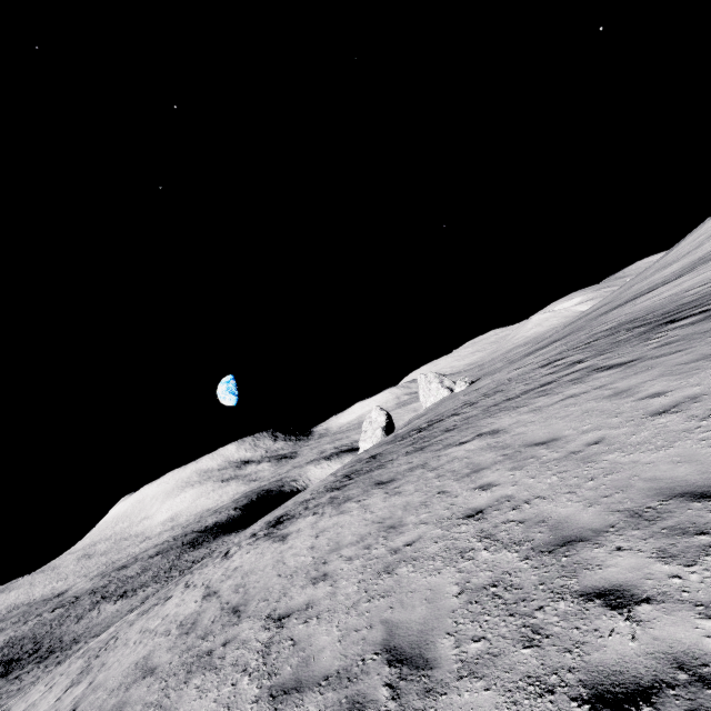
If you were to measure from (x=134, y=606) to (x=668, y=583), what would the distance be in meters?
82.2

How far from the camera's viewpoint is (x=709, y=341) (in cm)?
924

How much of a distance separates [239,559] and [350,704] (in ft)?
36.8

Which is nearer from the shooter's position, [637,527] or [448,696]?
[448,696]

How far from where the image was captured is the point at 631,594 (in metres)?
3.49

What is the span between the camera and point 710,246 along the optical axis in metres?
40.2

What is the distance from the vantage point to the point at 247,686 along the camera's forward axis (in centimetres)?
525

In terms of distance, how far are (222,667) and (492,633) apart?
5.02 metres

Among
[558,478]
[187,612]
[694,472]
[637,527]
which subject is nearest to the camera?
[637,527]

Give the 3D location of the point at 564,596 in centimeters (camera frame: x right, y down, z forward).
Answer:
(229, 263, 389)

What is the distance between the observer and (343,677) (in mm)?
4410

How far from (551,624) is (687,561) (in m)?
1.47

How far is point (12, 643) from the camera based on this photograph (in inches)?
2869

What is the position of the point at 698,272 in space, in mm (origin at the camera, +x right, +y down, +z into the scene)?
(24448, -5904, 25359)

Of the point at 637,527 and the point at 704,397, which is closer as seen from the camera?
the point at 637,527

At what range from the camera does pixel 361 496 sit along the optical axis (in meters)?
12.4

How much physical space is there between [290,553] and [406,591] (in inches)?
237

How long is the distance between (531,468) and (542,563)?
3104 mm

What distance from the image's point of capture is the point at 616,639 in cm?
315

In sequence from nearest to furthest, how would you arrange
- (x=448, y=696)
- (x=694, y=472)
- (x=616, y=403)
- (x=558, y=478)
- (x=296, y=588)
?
(x=448, y=696)
(x=694, y=472)
(x=558, y=478)
(x=296, y=588)
(x=616, y=403)

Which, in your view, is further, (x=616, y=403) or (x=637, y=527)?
(x=616, y=403)

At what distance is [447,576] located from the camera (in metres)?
5.36

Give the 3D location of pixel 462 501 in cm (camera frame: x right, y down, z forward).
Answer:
(228, 311, 757)
